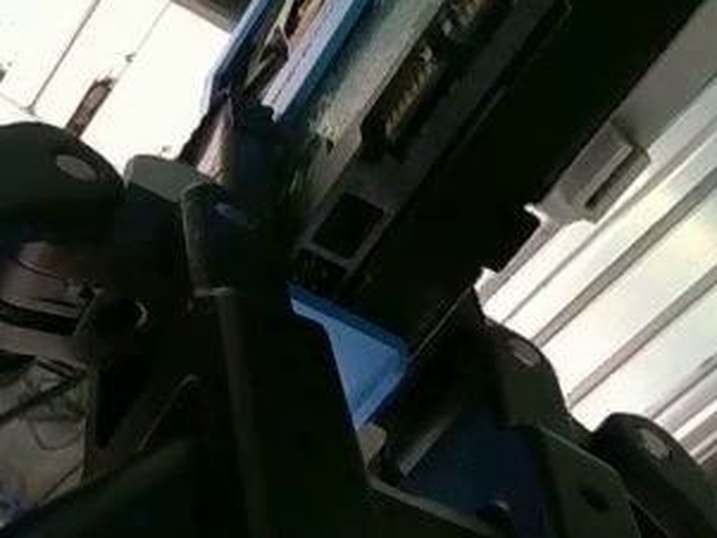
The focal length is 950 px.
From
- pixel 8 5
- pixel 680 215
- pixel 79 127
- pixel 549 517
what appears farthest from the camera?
pixel 680 215

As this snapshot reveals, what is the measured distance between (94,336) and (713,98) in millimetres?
360

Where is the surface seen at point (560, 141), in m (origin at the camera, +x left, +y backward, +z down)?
(-0.024, -0.118, -0.016)

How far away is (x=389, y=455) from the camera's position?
13.1 centimetres

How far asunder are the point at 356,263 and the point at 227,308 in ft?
0.114

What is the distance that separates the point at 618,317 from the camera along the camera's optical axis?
0.469m

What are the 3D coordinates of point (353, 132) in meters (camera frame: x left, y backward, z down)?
(0.001, -0.122, -0.018)

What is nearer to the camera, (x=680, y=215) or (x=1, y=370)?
(x=1, y=370)

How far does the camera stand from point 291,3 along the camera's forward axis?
184 millimetres

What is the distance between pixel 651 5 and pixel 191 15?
0.961 ft

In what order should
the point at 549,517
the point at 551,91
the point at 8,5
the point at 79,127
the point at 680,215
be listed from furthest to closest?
the point at 680,215
the point at 79,127
the point at 8,5
the point at 551,91
the point at 549,517

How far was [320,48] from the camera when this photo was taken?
0.483 ft

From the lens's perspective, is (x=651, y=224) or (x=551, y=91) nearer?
(x=551, y=91)

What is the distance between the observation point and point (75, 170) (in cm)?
10.8

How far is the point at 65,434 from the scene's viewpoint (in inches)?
61.24

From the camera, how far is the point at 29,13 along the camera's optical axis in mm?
371

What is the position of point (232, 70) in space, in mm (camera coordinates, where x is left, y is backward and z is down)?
(27, -197, -42)

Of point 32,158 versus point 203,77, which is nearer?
point 32,158

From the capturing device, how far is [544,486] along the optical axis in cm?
9.8

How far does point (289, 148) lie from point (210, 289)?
52mm

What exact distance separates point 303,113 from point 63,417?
148.6 centimetres

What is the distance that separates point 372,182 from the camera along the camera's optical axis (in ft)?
0.394

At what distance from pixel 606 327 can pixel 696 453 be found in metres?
0.102
